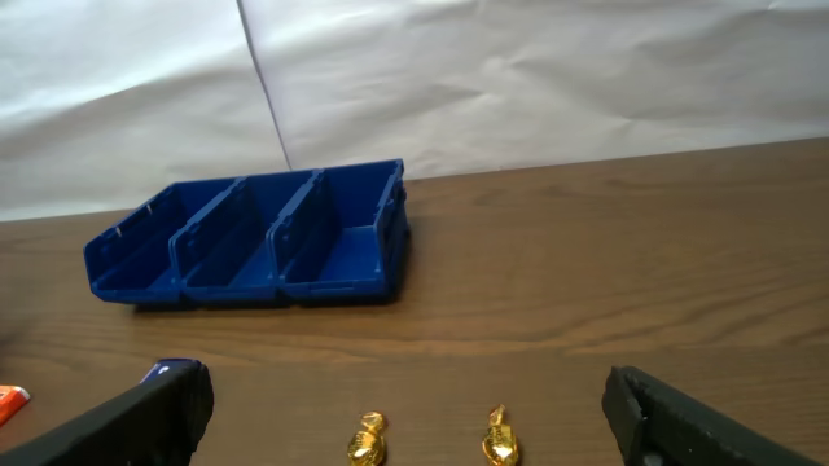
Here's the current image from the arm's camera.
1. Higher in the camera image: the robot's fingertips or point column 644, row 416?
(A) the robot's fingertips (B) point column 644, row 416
A
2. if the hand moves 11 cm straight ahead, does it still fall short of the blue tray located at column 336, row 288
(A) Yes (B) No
A
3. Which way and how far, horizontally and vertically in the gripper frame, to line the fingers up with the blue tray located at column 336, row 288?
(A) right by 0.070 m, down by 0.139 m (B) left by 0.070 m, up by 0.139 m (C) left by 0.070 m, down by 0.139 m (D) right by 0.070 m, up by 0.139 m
C
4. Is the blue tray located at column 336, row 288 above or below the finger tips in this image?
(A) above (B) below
A
